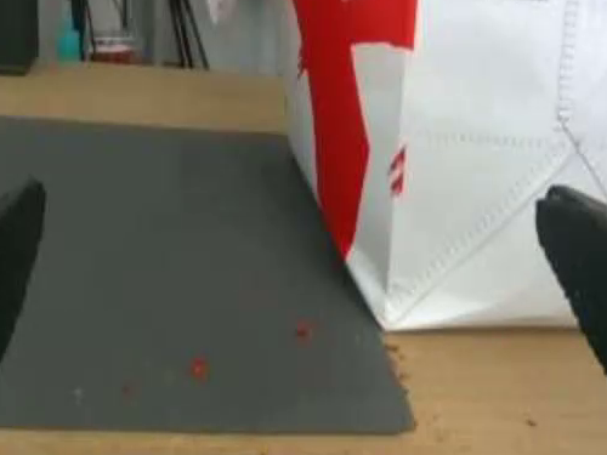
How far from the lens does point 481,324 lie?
0.369m

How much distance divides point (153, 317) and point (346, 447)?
13.0cm

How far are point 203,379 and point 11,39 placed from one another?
579 mm

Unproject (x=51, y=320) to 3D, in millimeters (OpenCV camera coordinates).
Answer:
(-145, 40, 329)

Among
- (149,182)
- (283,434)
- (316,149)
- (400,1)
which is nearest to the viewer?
(283,434)

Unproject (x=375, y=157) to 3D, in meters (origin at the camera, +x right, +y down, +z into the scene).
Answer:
(0.041, -0.031, 0.352)

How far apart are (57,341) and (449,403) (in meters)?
0.211

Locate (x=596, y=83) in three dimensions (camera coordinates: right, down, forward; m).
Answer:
(0.161, -0.060, 0.345)

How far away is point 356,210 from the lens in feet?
1.220

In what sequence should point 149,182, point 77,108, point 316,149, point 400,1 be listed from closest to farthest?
point 400,1 < point 316,149 < point 149,182 < point 77,108

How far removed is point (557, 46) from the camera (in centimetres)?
33.7

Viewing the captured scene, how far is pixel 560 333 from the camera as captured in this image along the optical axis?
390mm

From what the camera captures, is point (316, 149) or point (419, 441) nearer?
point (419, 441)

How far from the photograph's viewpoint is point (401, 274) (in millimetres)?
356

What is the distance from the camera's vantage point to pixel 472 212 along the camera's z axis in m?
0.351

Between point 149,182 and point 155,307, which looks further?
point 149,182

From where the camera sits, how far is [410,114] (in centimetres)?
33.6

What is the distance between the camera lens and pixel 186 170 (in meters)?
0.539

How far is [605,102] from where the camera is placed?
348 millimetres

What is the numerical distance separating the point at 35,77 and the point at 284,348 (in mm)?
565

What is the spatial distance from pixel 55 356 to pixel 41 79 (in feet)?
1.725

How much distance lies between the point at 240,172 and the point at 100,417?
0.972 ft
